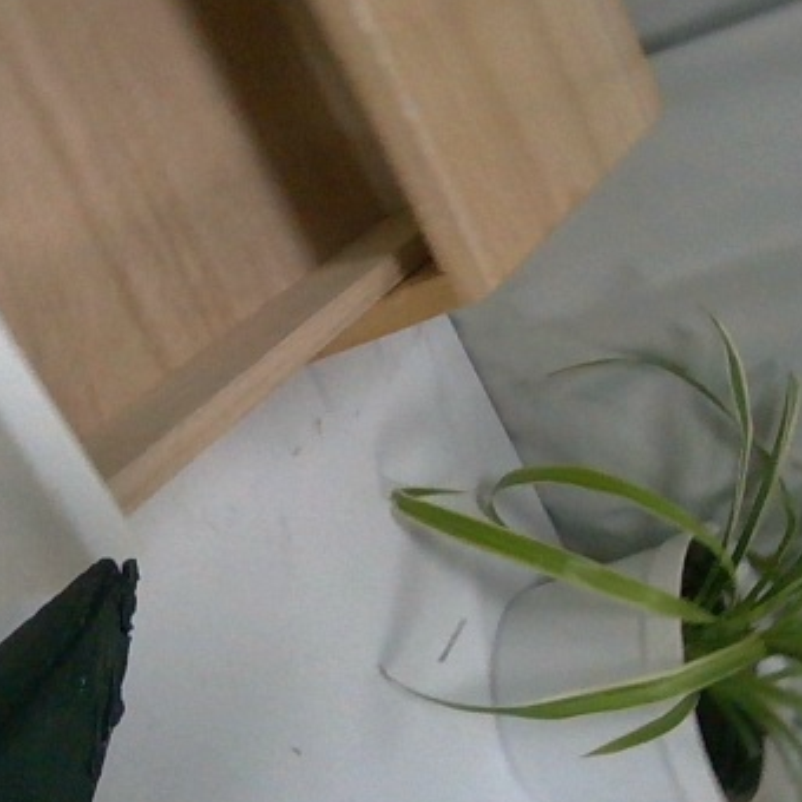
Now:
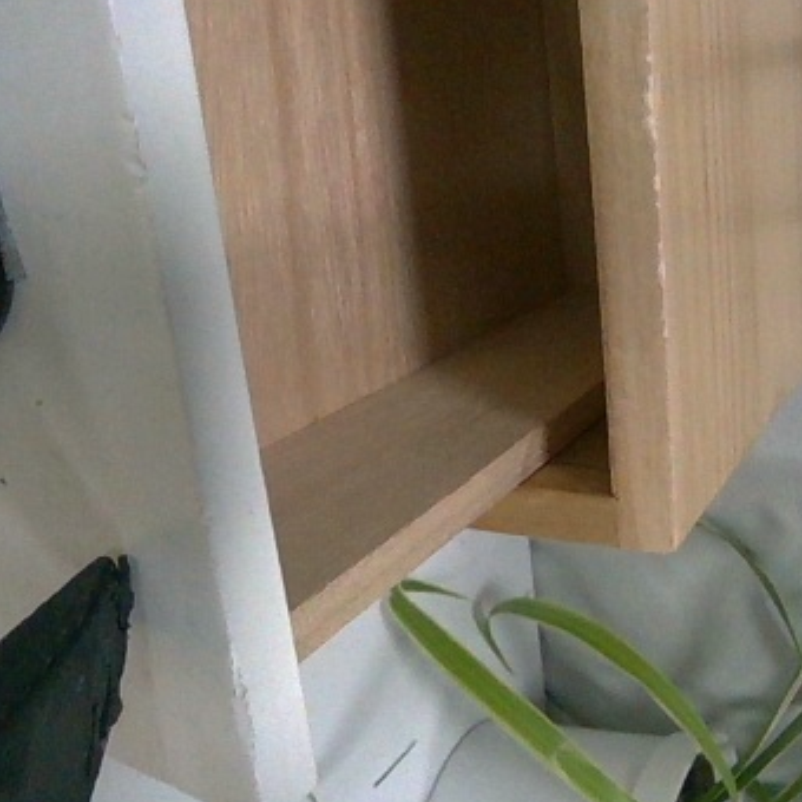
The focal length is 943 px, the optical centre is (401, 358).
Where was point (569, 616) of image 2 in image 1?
[555, 470]
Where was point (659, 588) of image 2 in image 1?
[622, 427]
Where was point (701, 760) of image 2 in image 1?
[696, 542]
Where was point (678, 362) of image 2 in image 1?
[446, 170]
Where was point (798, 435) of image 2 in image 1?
[676, 255]
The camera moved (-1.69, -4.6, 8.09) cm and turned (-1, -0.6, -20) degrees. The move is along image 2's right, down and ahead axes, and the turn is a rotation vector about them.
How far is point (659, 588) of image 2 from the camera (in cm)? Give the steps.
In image 1: (622, 427)
Lens distortion: small
Without the rotation = (622, 427) rotated by (1, 0.6, 20) degrees = (598, 484)
Disparity in y = 484 - 588 = -104 px
Pixels from centre = 484 - 358 = 126 px
Depth = (focal length * move down - pixels from centre * move ahead) / disparity = (943 * (-4.6) - 126 * 8.09) / (-104) = (-4337.8 - 1019.34) / (-104) = -5357.14 / (-104) = 51.5 cm
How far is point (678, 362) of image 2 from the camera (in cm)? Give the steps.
In image 1: (446, 170)
Lens distortion: small
Without the rotation = (446, 170) rotated by (1, 0.6, 20) degrees = (521, 182)
Disparity in y = 182 - 362 = -180 px
Pixels from centre = 182 - 358 = -176 px
Depth = (focal length * move down - pixels from centre * move ahead) / disparity = (943 * (-4.6) - (-176) * 8.09) / (-180) = (-4337.8 - (-1423.84)) / (-180) = -2913.96 / (-180) = 16.2 cm
